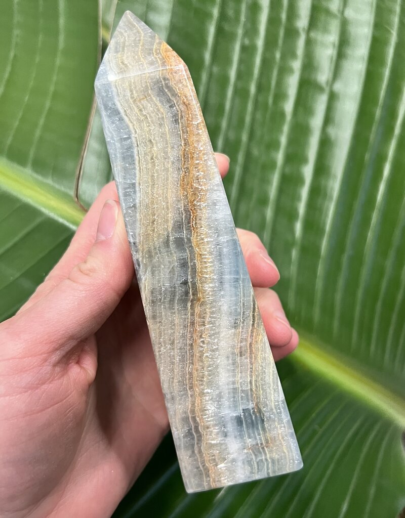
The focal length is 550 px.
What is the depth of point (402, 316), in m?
0.243
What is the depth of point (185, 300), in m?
0.187
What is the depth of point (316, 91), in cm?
25.0
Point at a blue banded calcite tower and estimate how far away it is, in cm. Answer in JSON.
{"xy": [190, 269], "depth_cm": 18.7}
